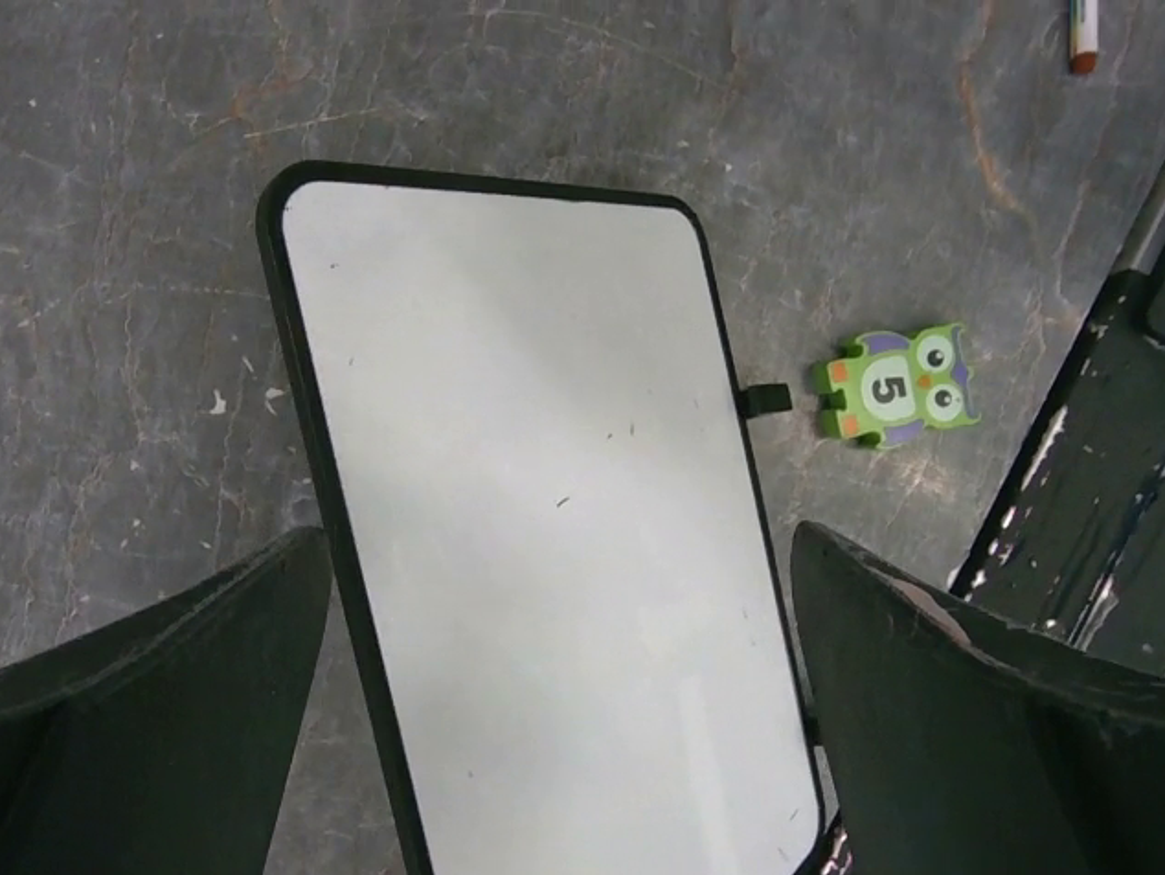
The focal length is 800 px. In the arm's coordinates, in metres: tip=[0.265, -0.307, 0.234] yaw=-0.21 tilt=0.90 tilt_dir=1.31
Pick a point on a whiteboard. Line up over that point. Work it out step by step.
Whiteboard: at (508, 344)
Going straight down, the gripper lands at: (540, 507)
Error right in the image ≈ -0.010 m
Error up in the image ≈ 0.052 m
Image right, in the arm's axes = (cos(yaw), sin(yaw)) = (cos(-0.21), sin(-0.21)) = (0.978, -0.208)
Image up, in the arm's axes = (-sin(yaw), cos(yaw)) = (0.208, 0.978)
Move = error right * image right + error up * image up = -0.010 * (0.978, -0.208) + 0.052 * (0.208, 0.978) = (0.001, 0.053) m
New position = tip + move = (0.265, -0.307) + (0.001, 0.053) = (0.266, -0.254) m
Distance to move = sqrt(0.001^2 + 0.053^2) = 0.053 m
Already lined up (within 0.02 m)? 0.053 >= 0.02, so no
